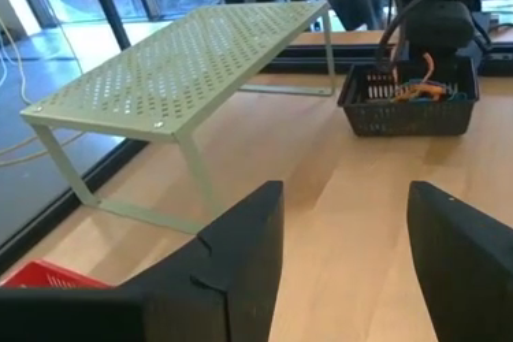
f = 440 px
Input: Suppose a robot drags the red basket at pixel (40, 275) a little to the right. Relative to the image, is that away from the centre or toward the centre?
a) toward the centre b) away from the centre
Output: a
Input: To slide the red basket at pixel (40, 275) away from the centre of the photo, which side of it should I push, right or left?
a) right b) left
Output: a
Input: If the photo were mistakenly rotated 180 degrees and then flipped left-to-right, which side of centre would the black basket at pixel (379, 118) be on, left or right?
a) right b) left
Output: a
